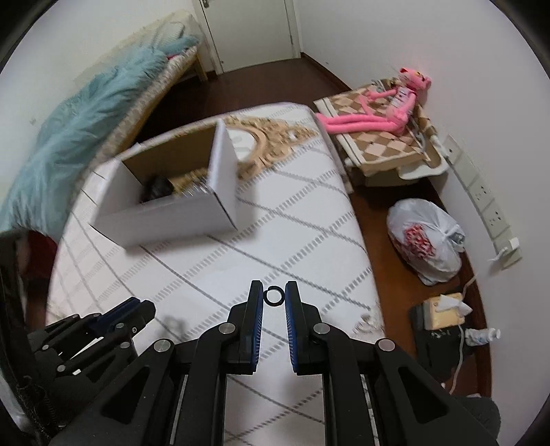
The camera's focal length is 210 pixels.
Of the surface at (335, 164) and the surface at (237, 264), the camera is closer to the surface at (237, 264).
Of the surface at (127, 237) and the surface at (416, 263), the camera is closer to the surface at (127, 237).
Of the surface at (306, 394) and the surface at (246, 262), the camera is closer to the surface at (306, 394).
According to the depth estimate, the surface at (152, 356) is 5 cm from the camera.
